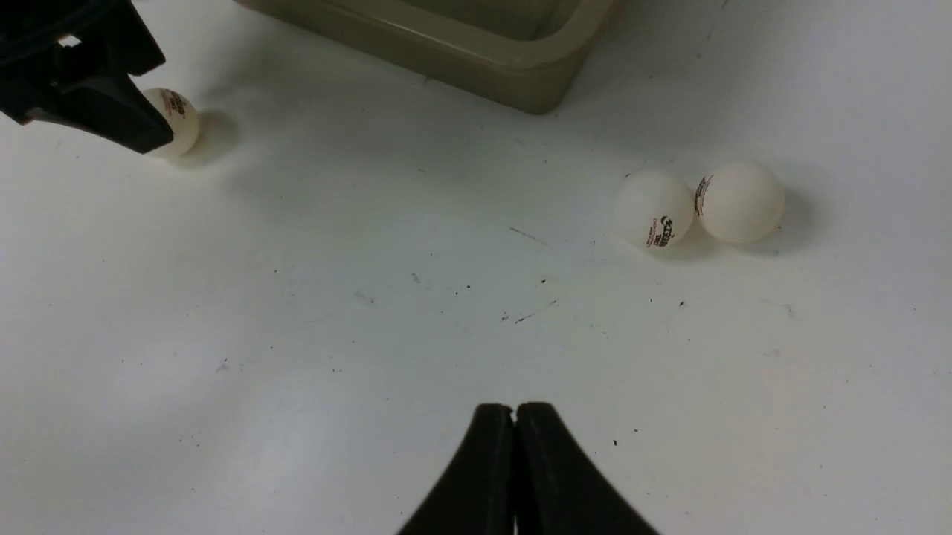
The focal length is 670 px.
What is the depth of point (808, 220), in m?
0.344
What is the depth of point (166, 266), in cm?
38.9
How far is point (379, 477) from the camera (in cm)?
33.0
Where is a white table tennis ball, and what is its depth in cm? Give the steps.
Position in the image: (738, 198)
Edge pixels: (739, 163), (739, 244)
Apparent size = 244 − 163 = 81 px
True size ≈ 3.8 cm
Distance from the camera = focal length × true size ÷ apparent size = 670 × 3.8 ÷ 81 = 31.4 cm
